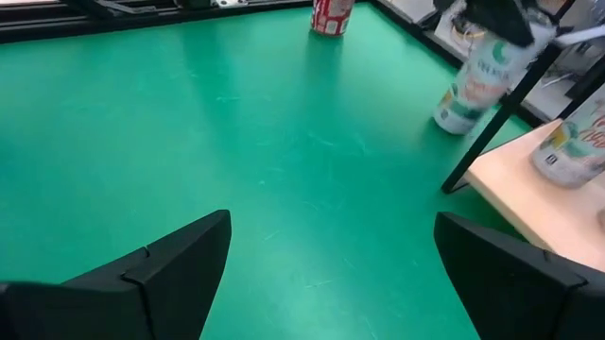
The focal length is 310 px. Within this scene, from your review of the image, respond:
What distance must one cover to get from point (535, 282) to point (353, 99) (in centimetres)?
39.1

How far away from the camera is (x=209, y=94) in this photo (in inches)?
15.64

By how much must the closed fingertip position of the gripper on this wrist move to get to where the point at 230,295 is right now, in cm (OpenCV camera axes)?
(-7.2, 8.0, 13.5)

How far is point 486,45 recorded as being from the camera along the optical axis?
1.110ft

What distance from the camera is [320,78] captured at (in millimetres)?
454

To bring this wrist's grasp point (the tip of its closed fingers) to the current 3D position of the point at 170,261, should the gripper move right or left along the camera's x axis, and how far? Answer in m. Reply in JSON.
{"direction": "left", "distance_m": 0.041}

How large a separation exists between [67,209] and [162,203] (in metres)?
0.08

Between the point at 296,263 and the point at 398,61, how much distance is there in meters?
0.40

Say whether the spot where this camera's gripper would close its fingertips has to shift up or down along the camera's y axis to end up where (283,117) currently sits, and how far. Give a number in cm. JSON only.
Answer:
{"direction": "up", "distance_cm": 8.8}

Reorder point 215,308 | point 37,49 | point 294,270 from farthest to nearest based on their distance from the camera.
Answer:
point 37,49 → point 294,270 → point 215,308

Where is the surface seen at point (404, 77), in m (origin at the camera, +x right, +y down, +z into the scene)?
(0.156, -0.151, 0.490)

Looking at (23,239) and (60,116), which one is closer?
(23,239)

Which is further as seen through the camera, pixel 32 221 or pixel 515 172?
pixel 515 172

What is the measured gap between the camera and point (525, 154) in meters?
0.34

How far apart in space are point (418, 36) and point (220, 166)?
46.8 centimetres

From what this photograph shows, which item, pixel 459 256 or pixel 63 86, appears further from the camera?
pixel 63 86

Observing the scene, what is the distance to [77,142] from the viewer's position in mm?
321

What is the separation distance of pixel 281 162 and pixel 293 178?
0.081 feet

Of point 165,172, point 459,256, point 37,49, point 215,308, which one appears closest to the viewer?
point 459,256

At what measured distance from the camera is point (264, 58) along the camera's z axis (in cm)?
46.8

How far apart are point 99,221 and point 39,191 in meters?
0.07

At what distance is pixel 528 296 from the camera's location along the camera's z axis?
6.7 cm

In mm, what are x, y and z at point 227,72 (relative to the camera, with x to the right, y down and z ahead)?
(-113, -142, 433)

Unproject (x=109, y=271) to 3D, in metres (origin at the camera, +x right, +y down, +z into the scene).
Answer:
(-0.041, 0.021, 0.063)

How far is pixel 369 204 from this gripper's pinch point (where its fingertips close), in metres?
0.22

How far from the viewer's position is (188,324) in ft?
0.25

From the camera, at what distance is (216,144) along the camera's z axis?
34.6 cm
